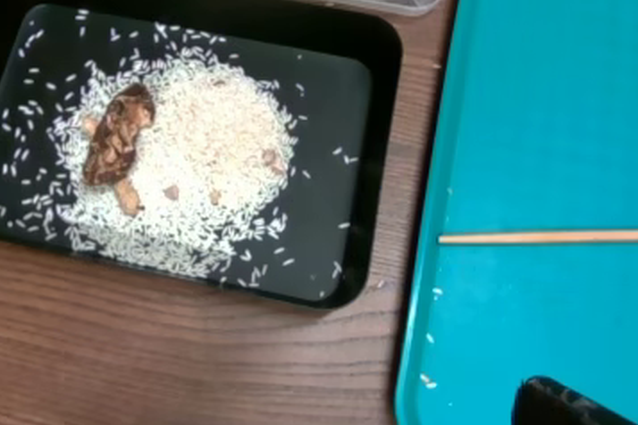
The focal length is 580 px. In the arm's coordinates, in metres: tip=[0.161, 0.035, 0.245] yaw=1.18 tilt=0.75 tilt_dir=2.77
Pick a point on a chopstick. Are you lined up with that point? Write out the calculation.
Chopstick: pixel (626, 234)
Where the gripper would land if it went straight down: (241, 380)
Error right in the image ≈ 0.235 m
Error up in the image ≈ 0.087 m
Image right, in the arm's axes = (cos(yaw), sin(yaw)) = (cos(1.18), sin(1.18)) = (0.381, 0.925)
Image up, in the arm's axes = (-sin(yaw), cos(yaw)) = (-0.925, 0.381)
Move = error right × image right + error up × image up = 0.235 × (0.381, 0.925) + 0.087 × (-0.925, 0.381) = (0.009, 0.251) m
New position = tip + move = (0.161, 0.035) + (0.009, 0.251) = (0.170, 0.286) m
Distance to move = √(0.009² + 0.251²) = 0.251 m
Lined up (within 0.02 m)? 0.251 ≥ 0.02, so no
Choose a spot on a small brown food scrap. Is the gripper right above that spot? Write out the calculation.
Small brown food scrap: pixel (131, 111)
Where the gripper would land if it went straight down: (241, 380)
Error right in the image ≈ -0.072 m
Error up in the image ≈ 0.161 m
Image right, in the arm's axes = (cos(yaw), sin(yaw)) = (cos(1.18), sin(1.18)) = (0.381, 0.925)
Image up, in the arm's axes = (-sin(yaw), cos(yaw)) = (-0.925, 0.381)
Move = error right × image right + error up × image up = -0.072 × (0.381, 0.925) + 0.161 × (-0.925, 0.381) = (-0.176, -0.005) m
New position = tip + move = (0.161, 0.035) + (-0.176, -0.005) = (-0.015, 0.030) m
Distance to move = √((-0.176)² + (-0.005)²) = 0.176 m
Lined up (within 0.02 m)? 0.176 ≥ 0.02, so no
